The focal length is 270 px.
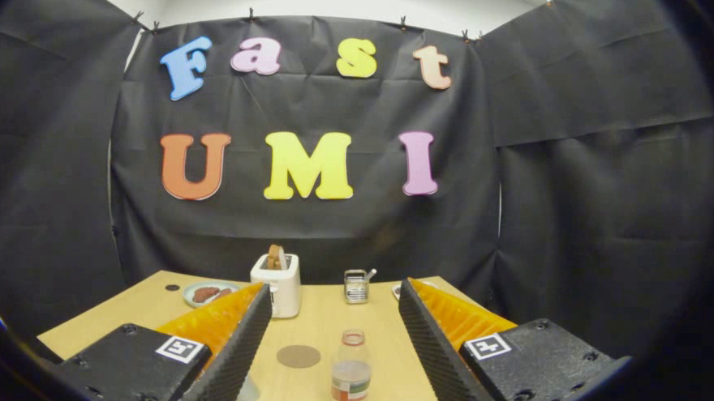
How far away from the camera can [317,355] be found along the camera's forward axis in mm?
484

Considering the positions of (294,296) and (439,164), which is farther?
(439,164)

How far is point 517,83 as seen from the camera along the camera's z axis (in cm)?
97.8

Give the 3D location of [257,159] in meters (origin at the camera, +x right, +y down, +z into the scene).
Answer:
(-0.385, -0.178, 0.971)

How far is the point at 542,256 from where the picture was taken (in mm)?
947

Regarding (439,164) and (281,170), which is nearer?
(281,170)

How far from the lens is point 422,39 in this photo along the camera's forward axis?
112.5 centimetres

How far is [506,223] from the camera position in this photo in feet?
3.771

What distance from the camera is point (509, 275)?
1111 millimetres

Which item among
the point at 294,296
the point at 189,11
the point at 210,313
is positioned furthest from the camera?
the point at 189,11

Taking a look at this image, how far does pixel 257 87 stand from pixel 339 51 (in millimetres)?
429

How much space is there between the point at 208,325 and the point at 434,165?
3.693 ft

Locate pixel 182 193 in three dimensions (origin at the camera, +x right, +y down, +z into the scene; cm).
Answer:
(-69.3, -2.1, 89.7)

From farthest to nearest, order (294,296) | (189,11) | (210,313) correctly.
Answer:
(189,11)
(294,296)
(210,313)

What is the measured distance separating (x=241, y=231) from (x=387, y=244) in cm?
58.1

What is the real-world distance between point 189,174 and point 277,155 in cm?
37.9

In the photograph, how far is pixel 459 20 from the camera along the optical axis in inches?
45.76

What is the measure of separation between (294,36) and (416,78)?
0.631 metres

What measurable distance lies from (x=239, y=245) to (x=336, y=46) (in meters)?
1.087

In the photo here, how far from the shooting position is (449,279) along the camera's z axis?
3.776 ft

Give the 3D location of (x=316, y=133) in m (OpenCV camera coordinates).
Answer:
(-0.163, -0.310, 1.030)

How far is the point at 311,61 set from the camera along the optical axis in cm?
101.7

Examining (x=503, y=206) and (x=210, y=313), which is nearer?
(x=210, y=313)
